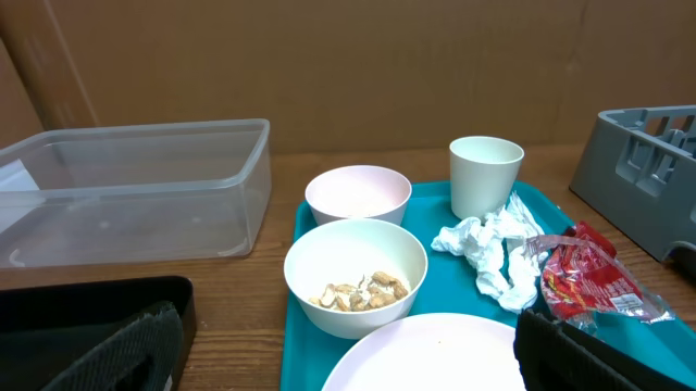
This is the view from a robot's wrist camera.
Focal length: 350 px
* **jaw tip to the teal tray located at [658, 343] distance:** 0.298 m
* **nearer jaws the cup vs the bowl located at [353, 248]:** the bowl
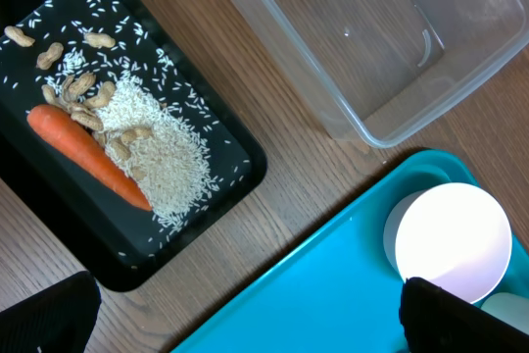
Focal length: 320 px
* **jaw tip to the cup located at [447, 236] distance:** 0.316 m
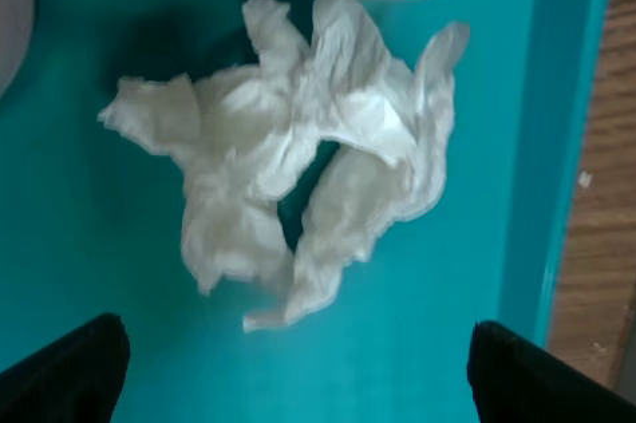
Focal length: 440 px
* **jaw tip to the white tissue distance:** 0.062 m
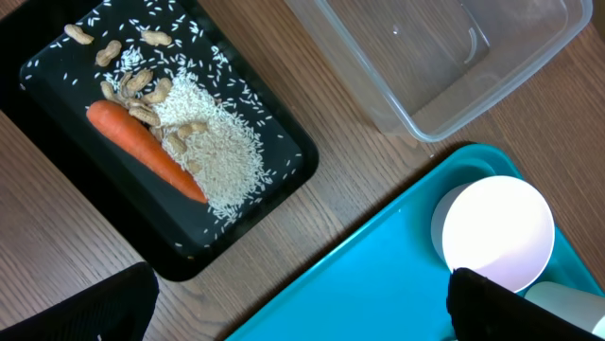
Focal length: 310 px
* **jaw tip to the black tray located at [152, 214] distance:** 0.263 m
